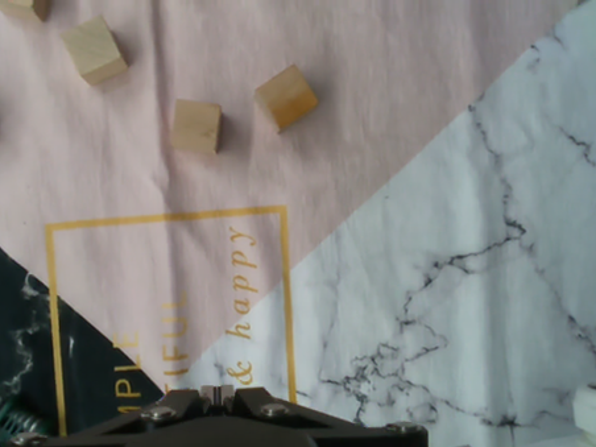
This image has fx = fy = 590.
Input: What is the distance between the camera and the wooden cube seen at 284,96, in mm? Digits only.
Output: 396
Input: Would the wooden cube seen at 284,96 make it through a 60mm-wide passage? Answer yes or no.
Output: yes
